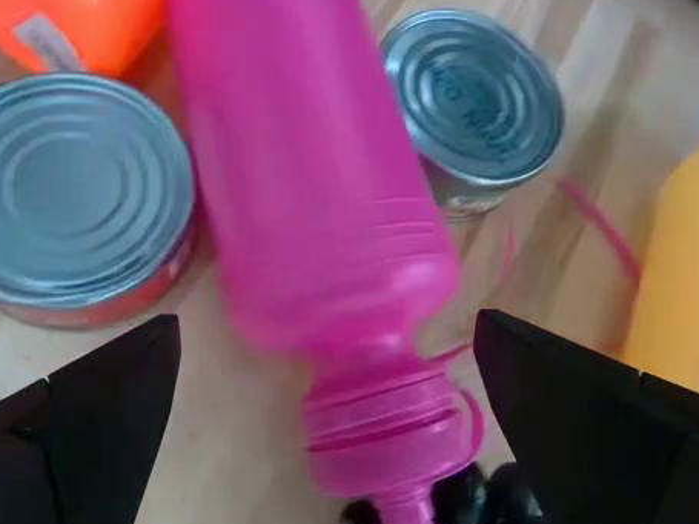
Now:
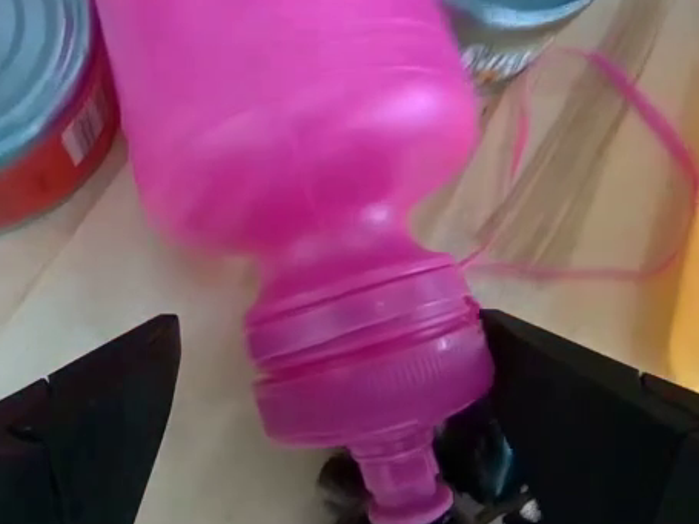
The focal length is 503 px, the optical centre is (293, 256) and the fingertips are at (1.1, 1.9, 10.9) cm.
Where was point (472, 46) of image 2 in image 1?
[456, 197]
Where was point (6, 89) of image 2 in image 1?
[133, 236]
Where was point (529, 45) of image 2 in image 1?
[501, 194]
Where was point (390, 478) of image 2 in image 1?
[400, 520]
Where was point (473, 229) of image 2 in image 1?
[461, 327]
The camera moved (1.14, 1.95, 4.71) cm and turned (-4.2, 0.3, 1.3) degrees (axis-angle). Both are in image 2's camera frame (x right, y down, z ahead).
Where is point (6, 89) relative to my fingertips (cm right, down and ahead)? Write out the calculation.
In image 1: (133, 236)
Lens distortion: small
Without the rotation = (133, 236) rotated by (4.2, -0.3, -1.3) degrees = (128, 203)
Shift in x = 128 - 6 = 122 px
Pixels from centre = 128 - 293 = -165 px
Depth = (focal length × move right - pixels from centre × move ahead) / shift = (503 × 1.14 - (-165) × 4.71) / 122 = (573.42 - (-777.15)) / 122 = 1350.57 / 122 = 11.1 cm
Right of the camera = (x - centre x) × depth / focal length = (6 - 293) × 11.1 / 503 = -6.3 cm
Down from the camera = (y - centre y) × depth / focal length = (89 - 256) × 11.1 / 503 = -3.7 cm
From the fingertips = (right, down, depth) - fingertips = (-6.3, -3.7, 11.1) - (1.1, 1.9, 10.9) = (-7.4, -5.6, 0.2) cm
Is that point where the fingertips would close? no
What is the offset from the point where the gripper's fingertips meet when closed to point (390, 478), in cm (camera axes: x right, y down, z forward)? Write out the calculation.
In image 1: (400, 520)
Lens distortion: small
Without the rotation = (400, 520) rotated by (4.2, -0.3, -1.3) degrees = (399, 472)
Shift in x = 399 - 390 = 9 px, too small to triangulate
Depth ≈ 9.5 cm
Right of the camera = (x - centre x) × depth / focal length = (390 - 293) × 9.5 / 503 = 1.8 cm
Down from the camera = (y - centre y) × depth / focal length = (478 - 256) × 9.5 / 503 = 4.2 cm
From the fingertips = (right, down, depth) - fingertips = (1.8, 4.2, 9.5) - (1.1, 1.9, 10.9) = (0.7, 2.3, -1.4) cm
Is that point where the fingertips would close? maybe
